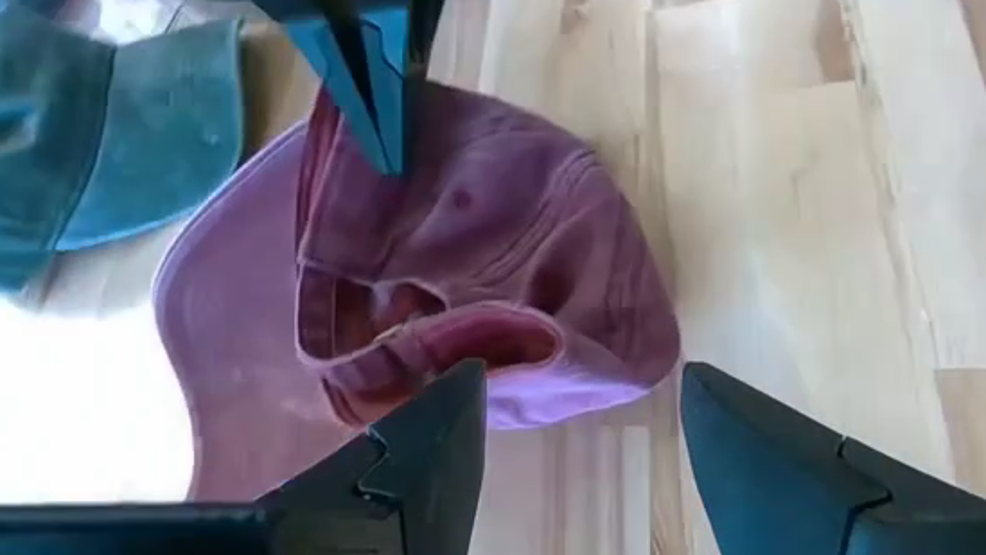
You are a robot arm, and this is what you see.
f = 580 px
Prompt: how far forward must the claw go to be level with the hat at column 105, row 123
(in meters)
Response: ~0.240 meters

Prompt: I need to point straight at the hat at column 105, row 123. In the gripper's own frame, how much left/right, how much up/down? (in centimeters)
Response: 25.8 centimeters left, 3.3 centimeters up

